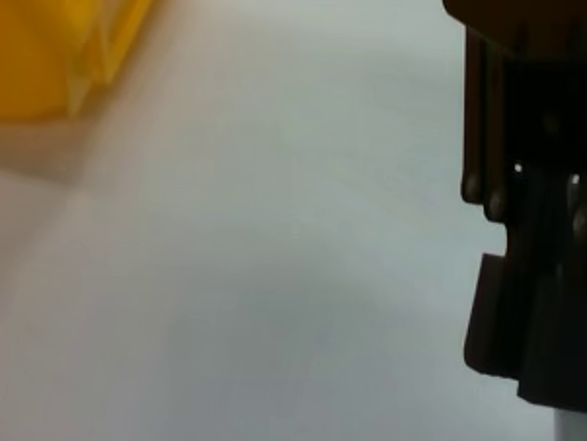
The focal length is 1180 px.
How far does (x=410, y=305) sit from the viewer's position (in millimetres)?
316

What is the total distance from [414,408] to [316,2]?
0.149 meters

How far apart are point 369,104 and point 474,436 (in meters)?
0.111

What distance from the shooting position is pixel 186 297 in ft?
1.026

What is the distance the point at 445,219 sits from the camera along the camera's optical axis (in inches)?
13.20

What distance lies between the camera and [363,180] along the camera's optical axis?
0.341 meters

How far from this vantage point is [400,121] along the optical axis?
356 millimetres

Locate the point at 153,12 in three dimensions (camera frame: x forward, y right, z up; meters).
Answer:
(0.378, -0.045, 0.067)

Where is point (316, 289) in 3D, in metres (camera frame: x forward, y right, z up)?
(0.317, 0.006, -0.018)

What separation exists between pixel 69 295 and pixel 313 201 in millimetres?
72

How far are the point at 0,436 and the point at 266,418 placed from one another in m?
0.063

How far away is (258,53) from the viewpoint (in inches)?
14.57

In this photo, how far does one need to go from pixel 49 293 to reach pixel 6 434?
0.131 feet

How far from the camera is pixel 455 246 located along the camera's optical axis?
0.329 meters

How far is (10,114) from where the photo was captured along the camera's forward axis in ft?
1.076

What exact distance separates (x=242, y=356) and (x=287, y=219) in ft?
0.149

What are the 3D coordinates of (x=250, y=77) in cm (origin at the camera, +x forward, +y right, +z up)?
(36.3, -1.3, 4.4)

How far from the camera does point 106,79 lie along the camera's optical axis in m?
0.315
